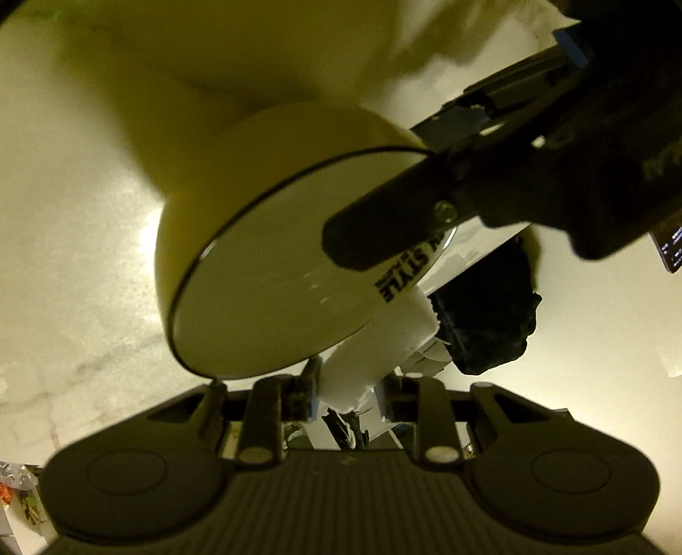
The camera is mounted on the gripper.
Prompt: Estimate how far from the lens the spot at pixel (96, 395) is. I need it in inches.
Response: 8.8in.

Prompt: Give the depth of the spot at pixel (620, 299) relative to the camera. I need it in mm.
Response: 785mm.

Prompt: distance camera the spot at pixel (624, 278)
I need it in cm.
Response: 73.7cm.

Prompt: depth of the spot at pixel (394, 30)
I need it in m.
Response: 0.124m.

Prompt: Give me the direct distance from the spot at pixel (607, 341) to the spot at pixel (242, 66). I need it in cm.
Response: 132.4cm.

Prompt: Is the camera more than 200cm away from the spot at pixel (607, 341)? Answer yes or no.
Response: No.

